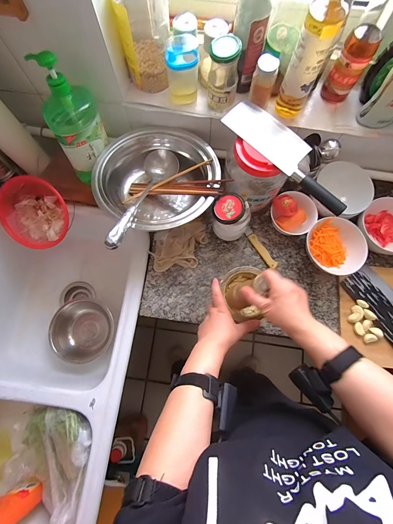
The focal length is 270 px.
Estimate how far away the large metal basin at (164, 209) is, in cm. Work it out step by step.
Opposite edges: (91, 177), (221, 177)
Real size ≈ 30.6 cm
Size in pixels = 221 - 91 = 130 px
Depth = focal length · real size / size in pixels = 270 · 30.6 / 130 = 63.6 cm
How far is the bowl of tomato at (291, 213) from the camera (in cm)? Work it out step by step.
Opposite edges: (270, 214), (318, 214)
Real size ≈ 11.8 cm
Size in pixels = 318 - 270 = 48 px
Depth = focal length · real size / size in pixels = 270 · 11.8 / 48 = 66.4 cm
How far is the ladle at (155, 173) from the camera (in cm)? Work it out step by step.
Opposite edges: (175, 154), (104, 242)
Real size ≈ 24.5 cm
Size in pixels = √((175 - 104)² + (242 - 154)²) = 113 px
Depth = focal length · real size / size in pixels = 270 · 24.5 / 113 = 58.5 cm
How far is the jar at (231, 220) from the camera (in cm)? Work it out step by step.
Opposite edges: (231, 193), (231, 241)
Real size ≈ 11.0 cm
Size in pixels = 241 - 193 = 48 px
Depth = focal length · real size / size in pixels = 270 · 11.0 / 48 = 61.9 cm
